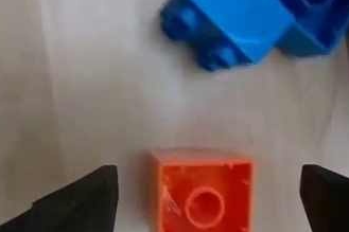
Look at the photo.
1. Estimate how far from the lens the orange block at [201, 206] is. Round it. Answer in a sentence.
Its depth is about 0.12 meters.
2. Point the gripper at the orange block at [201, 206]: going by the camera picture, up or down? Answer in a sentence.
Shift down, then it points at the orange block at [201, 206].
